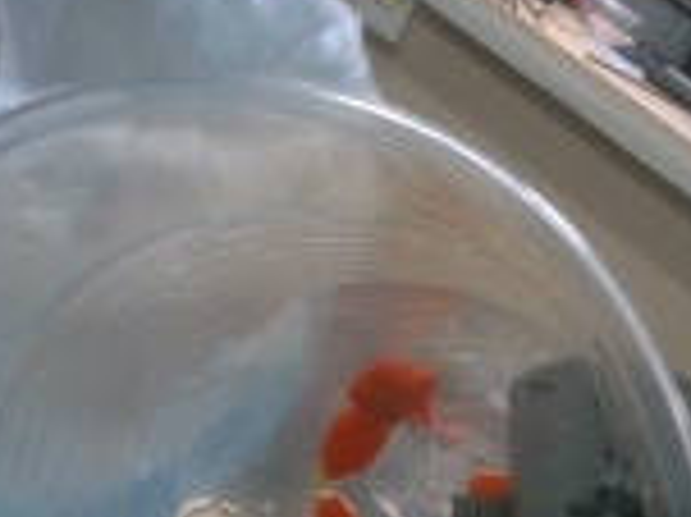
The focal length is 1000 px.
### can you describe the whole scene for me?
the view looks down past the curved rim of a clear round container, with bright orange-red pieces and a grey blocky object near the bottom right. there's some pale, cloudy-looking material at the top left and a bit of blue showing lower down. a light-edged counter with clutter on it runs across the top right, and the picture is quite blurry.

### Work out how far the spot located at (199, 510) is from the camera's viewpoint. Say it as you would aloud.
seventeen centimetres

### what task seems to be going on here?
probably picking up or placing small items in a clear container

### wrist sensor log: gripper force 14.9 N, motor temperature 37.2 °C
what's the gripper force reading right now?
14.9 N

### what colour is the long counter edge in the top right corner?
off-white or light grey

